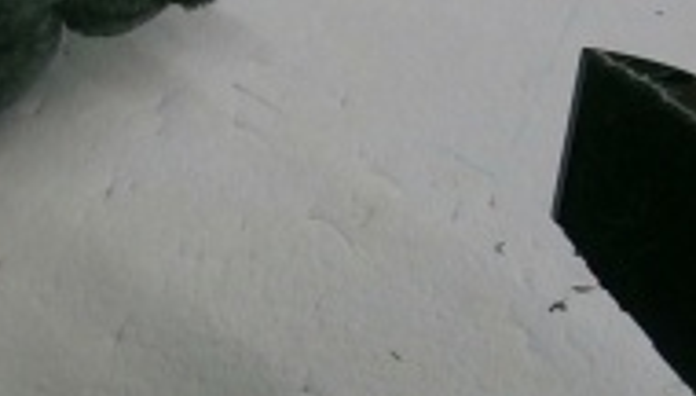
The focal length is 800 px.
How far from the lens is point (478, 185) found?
0.638 ft

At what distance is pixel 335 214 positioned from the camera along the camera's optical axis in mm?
181

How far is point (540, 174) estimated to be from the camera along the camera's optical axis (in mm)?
201

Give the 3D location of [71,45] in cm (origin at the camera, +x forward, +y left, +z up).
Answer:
(18.8, 6.8, 3.8)

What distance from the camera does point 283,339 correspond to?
6.38 inches

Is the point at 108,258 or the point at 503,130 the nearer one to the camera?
the point at 108,258

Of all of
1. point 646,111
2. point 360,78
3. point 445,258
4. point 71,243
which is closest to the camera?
point 646,111

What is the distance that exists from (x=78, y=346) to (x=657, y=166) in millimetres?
106

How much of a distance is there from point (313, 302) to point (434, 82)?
7.2 centimetres

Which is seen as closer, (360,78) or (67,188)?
(67,188)

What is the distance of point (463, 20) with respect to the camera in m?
0.224

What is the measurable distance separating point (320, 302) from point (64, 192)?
60 mm

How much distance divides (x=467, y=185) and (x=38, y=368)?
104mm

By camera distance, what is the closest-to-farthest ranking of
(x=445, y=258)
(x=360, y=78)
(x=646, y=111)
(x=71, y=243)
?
(x=646, y=111) < (x=71, y=243) < (x=445, y=258) < (x=360, y=78)

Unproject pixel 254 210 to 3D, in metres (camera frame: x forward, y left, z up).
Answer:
(0.176, 0.021, -0.003)

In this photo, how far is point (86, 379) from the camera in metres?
0.147

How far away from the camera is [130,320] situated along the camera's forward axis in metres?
0.155

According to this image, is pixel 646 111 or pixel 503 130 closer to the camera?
pixel 646 111

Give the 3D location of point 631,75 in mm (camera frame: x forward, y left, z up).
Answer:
(103, -34, 15)

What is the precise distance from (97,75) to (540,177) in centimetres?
10.9

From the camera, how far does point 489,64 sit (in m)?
0.217

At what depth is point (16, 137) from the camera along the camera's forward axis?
171mm

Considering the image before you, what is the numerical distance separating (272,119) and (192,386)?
68 mm
